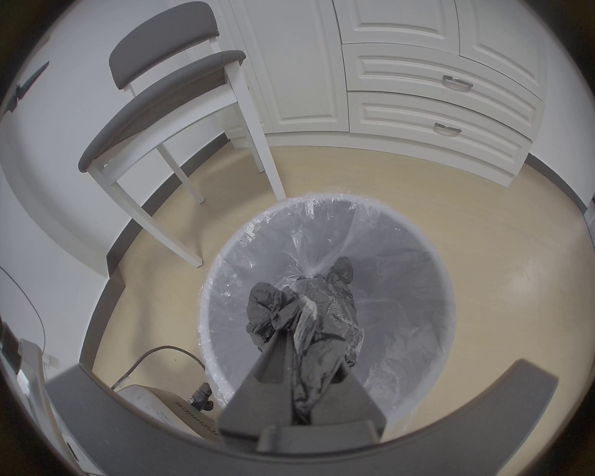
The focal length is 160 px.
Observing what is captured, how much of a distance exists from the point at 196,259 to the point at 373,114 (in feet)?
2.735

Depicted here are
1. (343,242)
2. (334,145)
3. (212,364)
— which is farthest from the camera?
(334,145)

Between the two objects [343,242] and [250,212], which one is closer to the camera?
[343,242]

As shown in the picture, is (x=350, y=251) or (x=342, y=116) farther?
(x=342, y=116)

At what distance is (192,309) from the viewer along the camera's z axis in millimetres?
394

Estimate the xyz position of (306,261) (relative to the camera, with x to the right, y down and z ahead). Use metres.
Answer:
(0.012, 0.030, 0.209)

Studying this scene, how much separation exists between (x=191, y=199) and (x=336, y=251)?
0.855 meters

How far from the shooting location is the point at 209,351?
0.360ft

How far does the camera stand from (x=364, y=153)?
641mm

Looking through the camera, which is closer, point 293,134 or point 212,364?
point 212,364

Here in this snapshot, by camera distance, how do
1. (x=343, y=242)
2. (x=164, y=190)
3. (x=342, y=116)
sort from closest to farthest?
1. (x=343, y=242)
2. (x=342, y=116)
3. (x=164, y=190)

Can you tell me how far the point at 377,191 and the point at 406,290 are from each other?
0.438m

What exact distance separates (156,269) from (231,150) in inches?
35.48

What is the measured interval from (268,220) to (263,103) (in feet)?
2.621

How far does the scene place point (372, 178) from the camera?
1.750 ft

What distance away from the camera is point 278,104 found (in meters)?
0.625

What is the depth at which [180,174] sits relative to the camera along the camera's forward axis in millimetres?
558

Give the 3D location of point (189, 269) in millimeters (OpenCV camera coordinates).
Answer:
(-367, 104, 481)

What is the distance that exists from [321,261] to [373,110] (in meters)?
0.653

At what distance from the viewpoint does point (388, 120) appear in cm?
49.2

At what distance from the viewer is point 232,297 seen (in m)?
0.160

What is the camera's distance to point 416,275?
0.424ft

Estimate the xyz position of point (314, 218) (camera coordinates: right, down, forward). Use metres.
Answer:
(0.020, -0.024, 0.190)
